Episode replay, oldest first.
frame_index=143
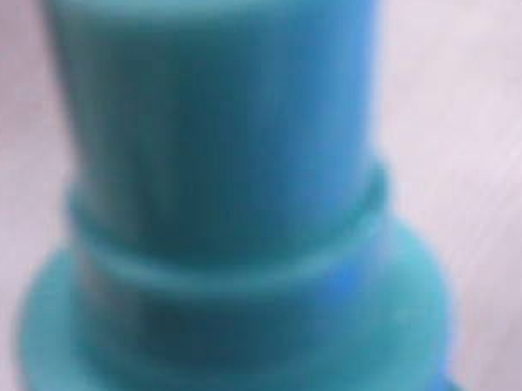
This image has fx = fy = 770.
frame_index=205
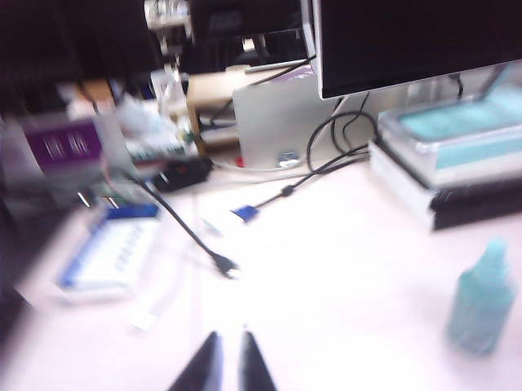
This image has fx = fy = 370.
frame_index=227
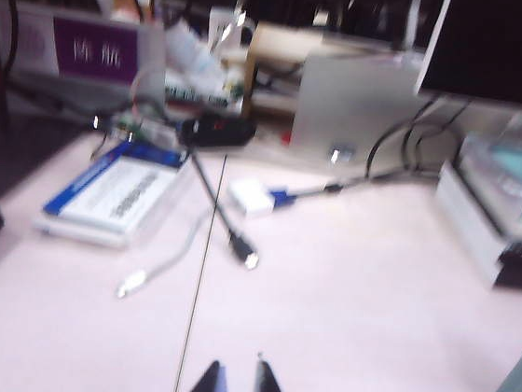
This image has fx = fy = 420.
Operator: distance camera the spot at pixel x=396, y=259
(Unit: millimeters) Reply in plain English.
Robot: 483 millimetres or so.
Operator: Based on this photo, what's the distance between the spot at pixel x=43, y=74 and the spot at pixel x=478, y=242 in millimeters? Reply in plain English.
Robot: The distance is about 624 millimetres.
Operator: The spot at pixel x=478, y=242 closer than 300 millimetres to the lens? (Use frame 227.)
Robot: No
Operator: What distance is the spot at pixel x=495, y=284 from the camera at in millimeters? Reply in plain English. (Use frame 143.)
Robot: It's roughly 199 millimetres from the lens.
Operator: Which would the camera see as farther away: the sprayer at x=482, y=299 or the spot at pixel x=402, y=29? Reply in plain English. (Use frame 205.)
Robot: I think the spot at pixel x=402, y=29.
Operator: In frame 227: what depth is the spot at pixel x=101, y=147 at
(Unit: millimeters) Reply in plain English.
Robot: Close to 618 millimetres.
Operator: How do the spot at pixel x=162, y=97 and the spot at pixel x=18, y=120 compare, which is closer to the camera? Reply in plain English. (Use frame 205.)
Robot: The spot at pixel x=18, y=120 is in front.
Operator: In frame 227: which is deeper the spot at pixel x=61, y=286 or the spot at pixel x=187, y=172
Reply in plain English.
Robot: The spot at pixel x=187, y=172 is farther.
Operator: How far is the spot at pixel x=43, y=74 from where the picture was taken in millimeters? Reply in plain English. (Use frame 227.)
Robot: Its depth is about 624 millimetres.
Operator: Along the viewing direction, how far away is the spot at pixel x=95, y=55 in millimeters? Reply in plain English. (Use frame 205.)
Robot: Around 660 millimetres.
